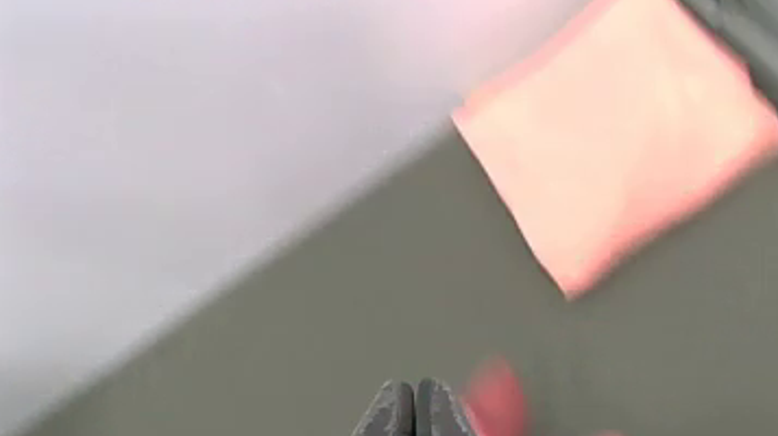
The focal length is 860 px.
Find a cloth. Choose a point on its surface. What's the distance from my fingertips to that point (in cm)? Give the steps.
Where the fingertips would meet: at (414, 378), depth ≈ 14.9 cm
Cloth: at (617, 134), depth ≈ 73.7 cm
Ahead = object depth − fingertip depth = 73.7 − 14.9 = 58.8 cm
Right of the fingertips ≈ 16.1 cm
Down from the fingertips ≈ -13.1 cm
Straight-line distance = √(ahead² + right² + down²) = √(58.8² + 16.1² + (-13.1)²) = 62.4 cm
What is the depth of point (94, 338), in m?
0.99
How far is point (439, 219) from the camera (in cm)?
86.9
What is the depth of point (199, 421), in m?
0.90
